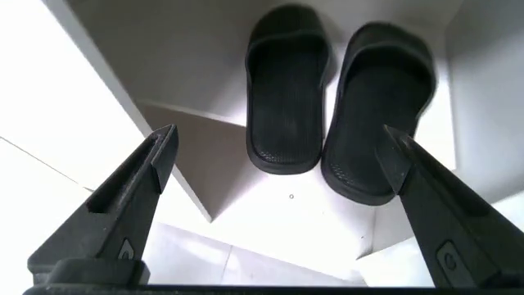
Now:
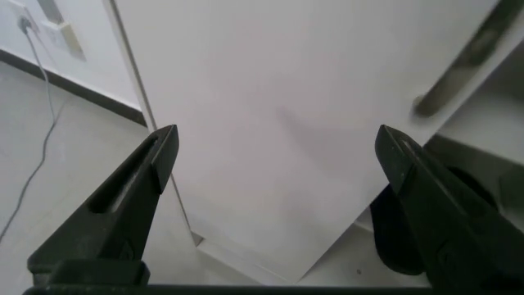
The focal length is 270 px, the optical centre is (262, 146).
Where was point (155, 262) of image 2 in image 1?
hidden
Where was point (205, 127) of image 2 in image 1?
out of view
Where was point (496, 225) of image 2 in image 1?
on the gripper
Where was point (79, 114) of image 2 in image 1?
out of view
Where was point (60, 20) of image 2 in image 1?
out of view
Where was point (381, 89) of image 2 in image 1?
out of view
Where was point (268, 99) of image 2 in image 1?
out of view
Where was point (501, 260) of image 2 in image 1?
on the gripper
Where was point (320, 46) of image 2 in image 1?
out of view
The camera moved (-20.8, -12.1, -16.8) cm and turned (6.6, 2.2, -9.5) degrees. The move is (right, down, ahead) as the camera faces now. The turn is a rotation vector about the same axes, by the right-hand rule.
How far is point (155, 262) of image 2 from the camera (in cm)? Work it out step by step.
In image 1: hidden, so can't triangulate
Depth ≈ 73.1 cm
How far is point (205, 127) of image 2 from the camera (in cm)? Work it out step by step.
In image 1: out of view, so can't triangulate
Depth ≈ 31.9 cm
